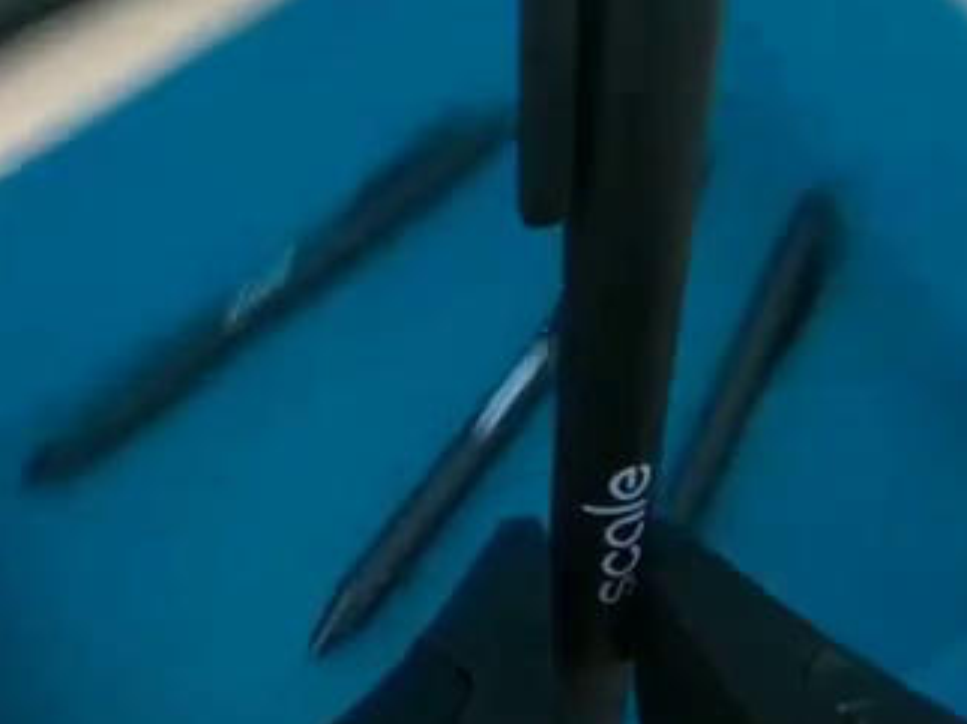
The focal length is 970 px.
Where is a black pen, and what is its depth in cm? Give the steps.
Pixel: (462, 139)
Opposite edges: (36, 483), (502, 112)
Size in pixels = sqrt((502 - 36)^2 + (483 - 112)^2) = 596 px
Real size: about 14.9 cm
Depth = focal length * real size / size in pixels = 970 * 14.9 / 596 = 24.2 cm
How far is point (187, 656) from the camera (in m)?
0.23
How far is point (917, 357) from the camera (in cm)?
23.2
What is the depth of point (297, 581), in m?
0.23
